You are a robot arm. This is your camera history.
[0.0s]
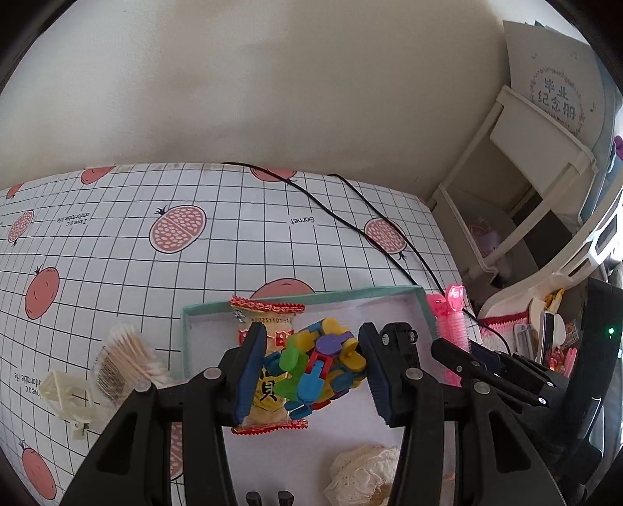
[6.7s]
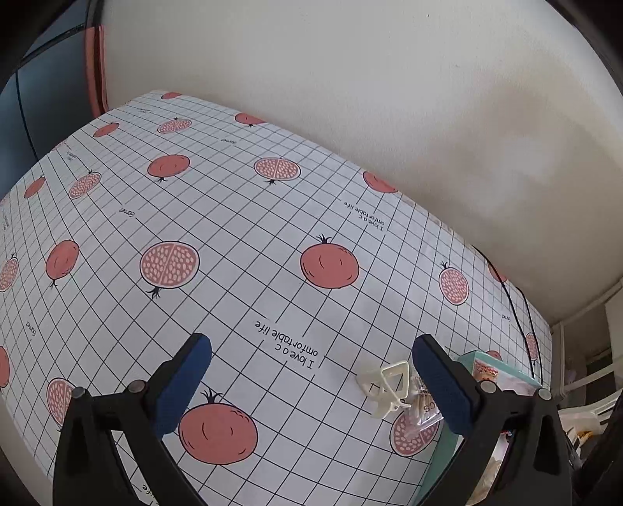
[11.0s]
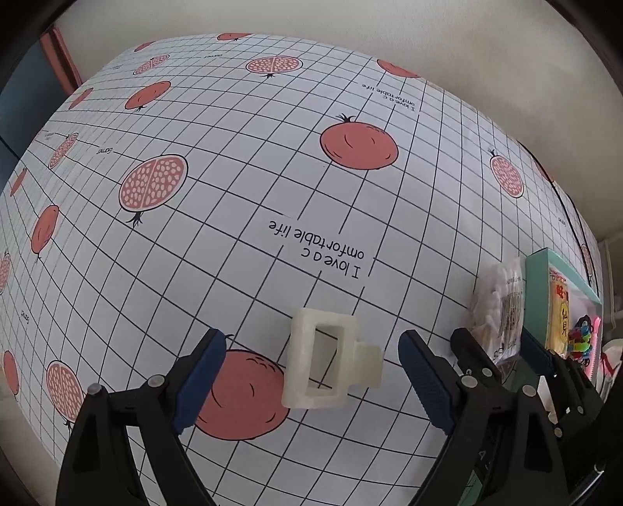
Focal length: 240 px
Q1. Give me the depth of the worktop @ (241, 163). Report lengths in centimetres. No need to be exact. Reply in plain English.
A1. From where the picture was taken, the worktop @ (241, 163) is about 17 centimeters away.

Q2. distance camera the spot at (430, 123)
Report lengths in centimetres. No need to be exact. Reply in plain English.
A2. The spot at (430, 123) has a depth from the camera of 21 centimeters.

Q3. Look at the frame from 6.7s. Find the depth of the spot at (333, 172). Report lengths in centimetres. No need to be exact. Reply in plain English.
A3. Looking through the camera, the spot at (333, 172) is about 38 centimeters away.

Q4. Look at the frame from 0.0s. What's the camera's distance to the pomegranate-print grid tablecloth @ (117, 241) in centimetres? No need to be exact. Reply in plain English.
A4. The photo places the pomegranate-print grid tablecloth @ (117, 241) at a depth of 20 centimeters.

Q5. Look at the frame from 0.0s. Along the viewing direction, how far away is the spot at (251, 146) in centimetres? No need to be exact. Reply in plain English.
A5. Looking through the camera, the spot at (251, 146) is about 36 centimeters away.

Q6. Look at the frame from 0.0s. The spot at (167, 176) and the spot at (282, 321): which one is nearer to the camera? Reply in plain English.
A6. Out of the spot at (167, 176) and the spot at (282, 321), closest to the camera is the spot at (282, 321).

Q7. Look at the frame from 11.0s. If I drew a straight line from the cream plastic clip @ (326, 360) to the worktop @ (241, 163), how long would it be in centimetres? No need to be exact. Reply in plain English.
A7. A string stretched from the cream plastic clip @ (326, 360) to the worktop @ (241, 163) would measure 16 centimeters.

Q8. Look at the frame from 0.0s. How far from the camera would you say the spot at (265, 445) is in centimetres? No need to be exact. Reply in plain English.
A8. Seen from the camera, the spot at (265, 445) lies at a depth of 14 centimeters.

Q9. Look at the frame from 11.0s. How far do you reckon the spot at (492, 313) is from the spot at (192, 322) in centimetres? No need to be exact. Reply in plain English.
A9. The 3D distance between the spot at (492, 313) and the spot at (192, 322) comes to 20 centimeters.

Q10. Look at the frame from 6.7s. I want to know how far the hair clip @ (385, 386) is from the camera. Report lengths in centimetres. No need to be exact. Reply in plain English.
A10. The z-distance from the camera to the hair clip @ (385, 386) is 21 centimeters.

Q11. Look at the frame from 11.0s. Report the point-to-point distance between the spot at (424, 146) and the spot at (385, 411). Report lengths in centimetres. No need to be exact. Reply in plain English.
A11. The spot at (424, 146) and the spot at (385, 411) sit about 23 centimeters from each other.

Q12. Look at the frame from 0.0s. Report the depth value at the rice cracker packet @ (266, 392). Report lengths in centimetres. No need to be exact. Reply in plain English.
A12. Looking through the camera, the rice cracker packet @ (266, 392) is about 14 centimeters away.

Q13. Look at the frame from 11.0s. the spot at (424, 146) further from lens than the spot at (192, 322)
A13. Yes.

